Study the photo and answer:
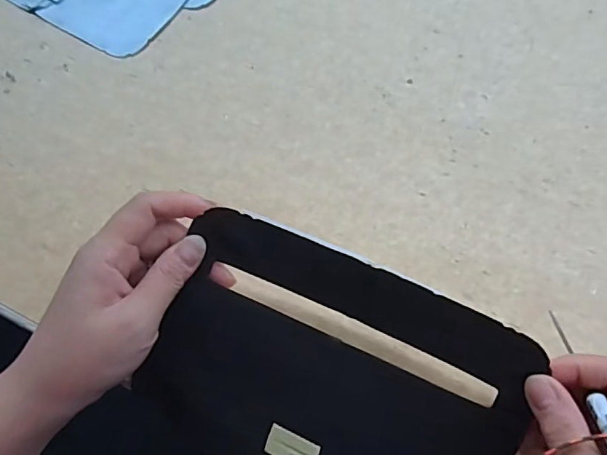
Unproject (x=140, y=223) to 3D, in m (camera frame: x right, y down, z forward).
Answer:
(-0.084, -0.002, 0.262)

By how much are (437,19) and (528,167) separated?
133 mm

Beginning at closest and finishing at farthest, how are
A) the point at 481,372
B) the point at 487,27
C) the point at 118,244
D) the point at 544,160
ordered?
the point at 118,244
the point at 481,372
the point at 544,160
the point at 487,27

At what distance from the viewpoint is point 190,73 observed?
1.220 ft

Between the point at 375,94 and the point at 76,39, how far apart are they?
8.85 inches

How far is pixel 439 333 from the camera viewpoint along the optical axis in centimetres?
31.3

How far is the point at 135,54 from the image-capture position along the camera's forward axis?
380mm

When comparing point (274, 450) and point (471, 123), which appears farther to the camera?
point (471, 123)

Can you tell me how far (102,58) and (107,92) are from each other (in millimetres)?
30

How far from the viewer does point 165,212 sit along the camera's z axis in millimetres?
267

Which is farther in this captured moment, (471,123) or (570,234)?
(471,123)

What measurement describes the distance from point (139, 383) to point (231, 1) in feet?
1.089

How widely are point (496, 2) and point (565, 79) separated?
0.262 ft

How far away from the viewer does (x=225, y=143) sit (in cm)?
34.8

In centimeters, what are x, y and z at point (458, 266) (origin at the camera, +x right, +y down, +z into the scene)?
(9.3, 2.3, 31.5)

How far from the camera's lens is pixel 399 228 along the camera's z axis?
0.325 metres

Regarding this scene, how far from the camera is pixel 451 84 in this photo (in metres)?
0.365

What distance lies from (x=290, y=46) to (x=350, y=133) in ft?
0.270

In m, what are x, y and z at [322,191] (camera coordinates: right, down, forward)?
(0.012, -0.024, 0.338)

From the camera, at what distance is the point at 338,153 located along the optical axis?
34.8cm

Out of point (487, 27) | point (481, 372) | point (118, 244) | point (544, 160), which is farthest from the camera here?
point (487, 27)

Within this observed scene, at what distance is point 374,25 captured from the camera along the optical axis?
0.385 m
